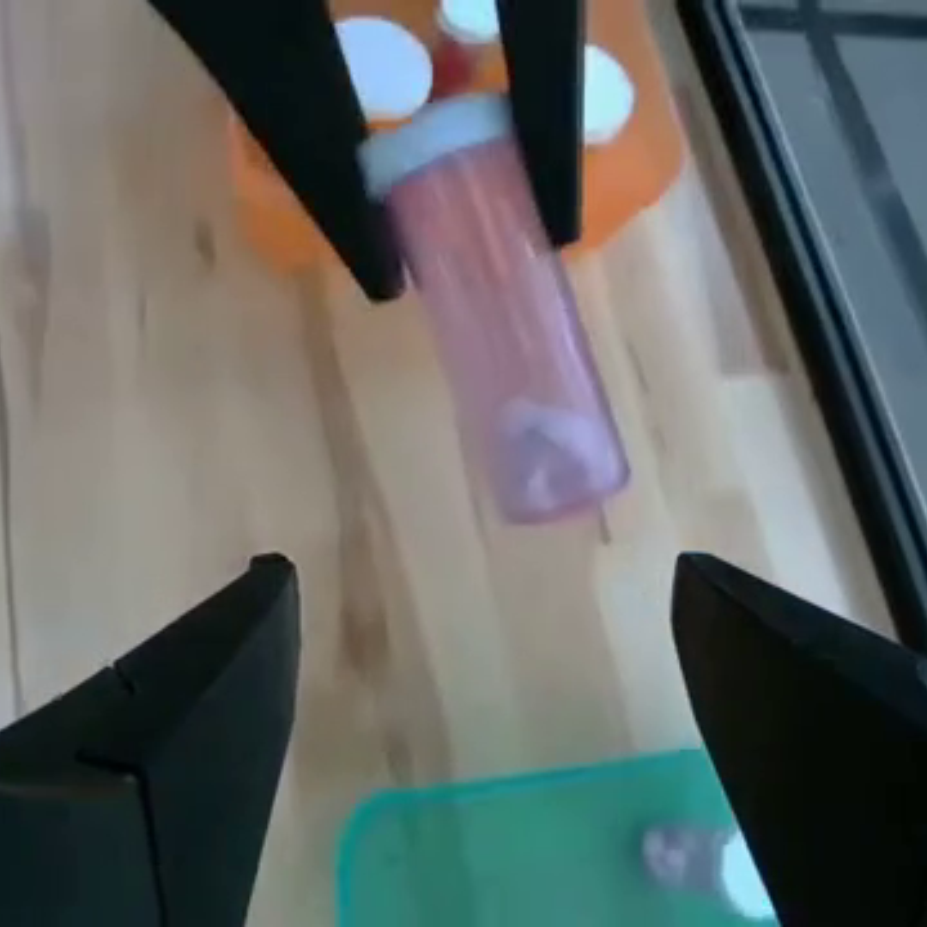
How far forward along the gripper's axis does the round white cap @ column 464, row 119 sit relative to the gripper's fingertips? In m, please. The approach-axis offset between the TCP and the round white cap @ column 464, row 119 is 0.028 m.
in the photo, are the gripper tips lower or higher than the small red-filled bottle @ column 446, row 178 In the photo, the gripper tips appear lower than the small red-filled bottle @ column 446, row 178.
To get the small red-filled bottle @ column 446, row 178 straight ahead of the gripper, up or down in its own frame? In gripper coordinates, the vertical direction toward the small red-filled bottle @ column 446, row 178 is up.
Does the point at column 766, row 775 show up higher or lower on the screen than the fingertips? In the 2D image, the point at column 766, row 775 appears lower than the fingertips.
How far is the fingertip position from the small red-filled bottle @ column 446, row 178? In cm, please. The straight-line distance between the gripper tips and the small red-filled bottle @ column 446, row 178 is 5.8 cm.
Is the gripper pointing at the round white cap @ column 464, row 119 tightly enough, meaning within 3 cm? no
